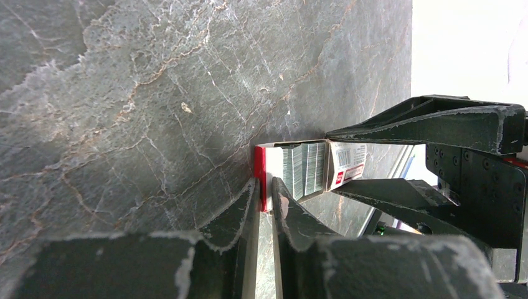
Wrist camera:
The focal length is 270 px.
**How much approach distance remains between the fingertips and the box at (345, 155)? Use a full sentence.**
Along the gripper's pointing direction, the box at (345, 155) lies ahead of the fingertips by 2.0 inches.

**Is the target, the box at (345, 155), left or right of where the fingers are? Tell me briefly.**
The box at (345, 155) is positioned to the gripper's right.

